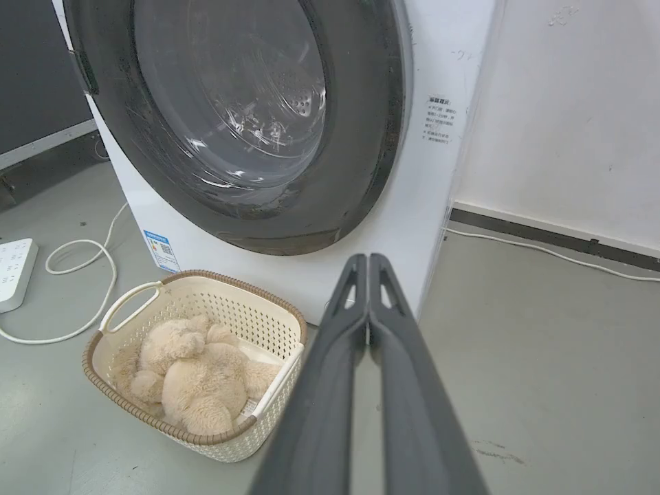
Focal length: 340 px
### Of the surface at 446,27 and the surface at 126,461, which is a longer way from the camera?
The surface at 126,461

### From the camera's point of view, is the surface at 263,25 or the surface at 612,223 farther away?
The surface at 612,223

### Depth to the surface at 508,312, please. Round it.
~29in

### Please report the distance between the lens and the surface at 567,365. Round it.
~25in

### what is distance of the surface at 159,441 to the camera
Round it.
~22in

